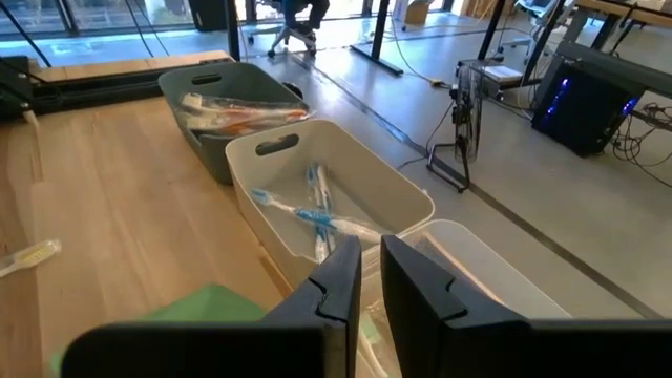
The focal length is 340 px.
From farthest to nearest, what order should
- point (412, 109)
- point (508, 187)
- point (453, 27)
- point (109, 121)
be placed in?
point (453, 27)
point (412, 109)
point (508, 187)
point (109, 121)

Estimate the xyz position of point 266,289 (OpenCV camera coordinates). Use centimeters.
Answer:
(-7.0, 9.3, 31.2)

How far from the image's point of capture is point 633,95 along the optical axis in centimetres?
202.6

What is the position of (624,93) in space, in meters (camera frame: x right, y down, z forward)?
(1.713, -0.574, 2.043)

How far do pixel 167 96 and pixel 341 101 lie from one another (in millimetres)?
2164

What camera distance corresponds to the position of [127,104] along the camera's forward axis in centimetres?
54.6

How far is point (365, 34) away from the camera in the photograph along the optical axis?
3.680 meters

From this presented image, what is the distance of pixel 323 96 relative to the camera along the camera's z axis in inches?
101.22

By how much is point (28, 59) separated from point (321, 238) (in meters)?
0.648

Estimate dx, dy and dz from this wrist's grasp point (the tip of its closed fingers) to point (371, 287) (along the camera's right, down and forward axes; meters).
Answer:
(0.014, 0.065, 0.180)

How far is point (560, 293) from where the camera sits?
140.0 centimetres

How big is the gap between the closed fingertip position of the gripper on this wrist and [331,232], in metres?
0.238

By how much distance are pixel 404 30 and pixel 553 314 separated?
4.383 meters

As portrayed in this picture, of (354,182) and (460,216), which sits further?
(460,216)

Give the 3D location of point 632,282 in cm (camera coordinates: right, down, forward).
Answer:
(128.4, 42.0, 148.8)

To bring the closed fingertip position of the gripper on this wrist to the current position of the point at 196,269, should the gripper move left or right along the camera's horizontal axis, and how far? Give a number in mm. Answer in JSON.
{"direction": "left", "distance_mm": 149}

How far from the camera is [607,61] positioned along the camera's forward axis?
7.124 feet

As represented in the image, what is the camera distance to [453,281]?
7.2 cm

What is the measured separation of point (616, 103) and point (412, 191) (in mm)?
2454

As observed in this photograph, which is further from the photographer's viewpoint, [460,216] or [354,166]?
[460,216]

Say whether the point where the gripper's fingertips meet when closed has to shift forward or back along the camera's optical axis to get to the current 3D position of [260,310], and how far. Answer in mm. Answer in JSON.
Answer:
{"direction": "forward", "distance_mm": 178}

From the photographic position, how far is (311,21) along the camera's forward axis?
2942 millimetres

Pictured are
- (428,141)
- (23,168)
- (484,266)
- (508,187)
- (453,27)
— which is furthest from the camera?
(453,27)

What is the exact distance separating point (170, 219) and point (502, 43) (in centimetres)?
417.8

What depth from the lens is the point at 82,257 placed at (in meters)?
0.317

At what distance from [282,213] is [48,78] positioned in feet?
1.662

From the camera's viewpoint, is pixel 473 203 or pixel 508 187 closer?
pixel 473 203
